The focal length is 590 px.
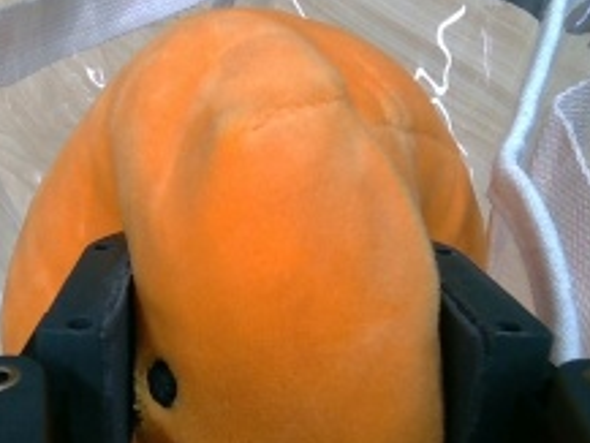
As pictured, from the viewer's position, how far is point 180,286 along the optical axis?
79 mm

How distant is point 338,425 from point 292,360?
0.010 meters

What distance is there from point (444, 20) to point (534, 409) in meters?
0.403

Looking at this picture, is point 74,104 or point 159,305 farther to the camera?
point 74,104

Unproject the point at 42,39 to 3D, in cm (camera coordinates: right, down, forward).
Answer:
(-9.0, -6.5, 20.5)

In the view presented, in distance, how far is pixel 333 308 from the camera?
3.02 inches

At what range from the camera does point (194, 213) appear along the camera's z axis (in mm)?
80

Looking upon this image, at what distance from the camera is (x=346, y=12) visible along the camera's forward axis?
0.442 m

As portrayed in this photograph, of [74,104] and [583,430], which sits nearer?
[583,430]

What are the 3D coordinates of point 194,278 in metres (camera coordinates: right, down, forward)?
(-0.014, 0.008, 0.078)

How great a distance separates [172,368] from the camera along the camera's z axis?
81mm

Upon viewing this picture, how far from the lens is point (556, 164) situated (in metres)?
0.167

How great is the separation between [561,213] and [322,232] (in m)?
0.109

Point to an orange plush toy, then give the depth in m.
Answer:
(270, 207), 0.078 m

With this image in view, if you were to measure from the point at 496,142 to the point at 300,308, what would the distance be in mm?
328

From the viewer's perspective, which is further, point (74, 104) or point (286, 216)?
point (74, 104)

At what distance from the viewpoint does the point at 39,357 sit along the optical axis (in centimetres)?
7.0

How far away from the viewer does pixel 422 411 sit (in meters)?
0.079
